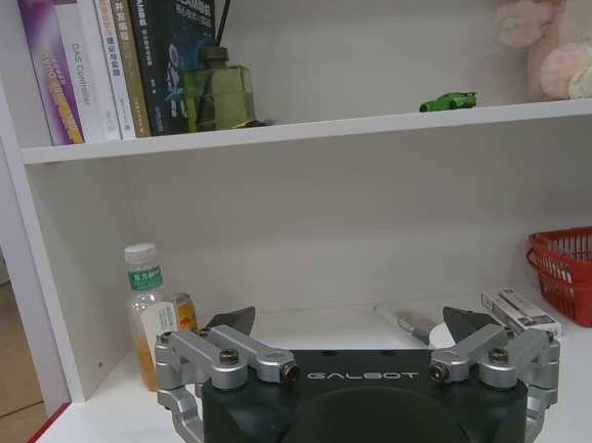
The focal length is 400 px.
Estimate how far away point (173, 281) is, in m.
0.77
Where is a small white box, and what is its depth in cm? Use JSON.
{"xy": [519, 314], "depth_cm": 64.1}
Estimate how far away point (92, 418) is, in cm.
51.4
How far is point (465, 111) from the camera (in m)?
0.47
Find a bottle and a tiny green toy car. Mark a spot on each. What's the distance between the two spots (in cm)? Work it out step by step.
Bottle: at (154, 316), depth: about 53.9 cm
Tiny green toy car: at (454, 99), depth: about 53.3 cm
Gap across the image: about 49.5 cm
Depth gap = 53.9 - 53.3 = 0.6 cm
Total distance = sqrt(gap across the image^2 + depth gap^2) = sqrt(49.5^2 + 0.6^2) = 49.5 cm
